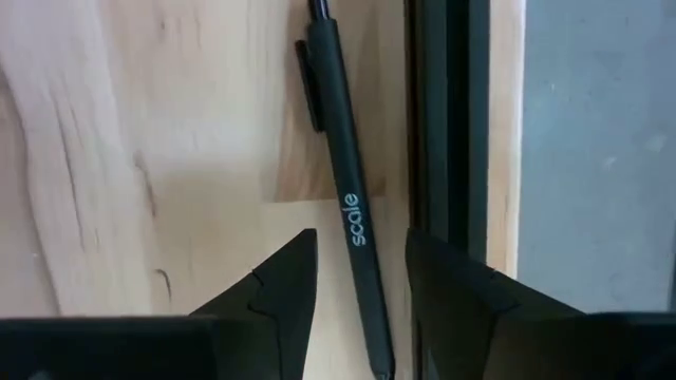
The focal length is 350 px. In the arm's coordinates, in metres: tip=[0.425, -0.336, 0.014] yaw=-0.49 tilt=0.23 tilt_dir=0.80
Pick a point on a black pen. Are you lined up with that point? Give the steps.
Black pen: at (346, 201)
Going straight down, the gripper lands at: (365, 242)
Gap right in the image: about -0.007 m
Gap up in the image: about 0.015 m
Image right, in the arm's axes = (cos(yaw), sin(yaw)) = (cos(-0.49), sin(-0.49)) = (0.882, -0.471)
Image up, in the arm's axes = (-sin(yaw), cos(yaw)) = (0.471, 0.882)
Move = gap right * image right + gap up * image up = -0.007 * (0.882, -0.471) + 0.015 * (0.471, 0.882) = (0.001, 0.017) m
Goal = tip + move = (0.425, -0.336) + (0.001, 0.017) = (0.426, -0.319) m
Distance to move = sqrt(0.001^2 + 0.017^2) = 0.017 m
Lined up (within 0.02 m)? 0.017 < 0.02, so yes
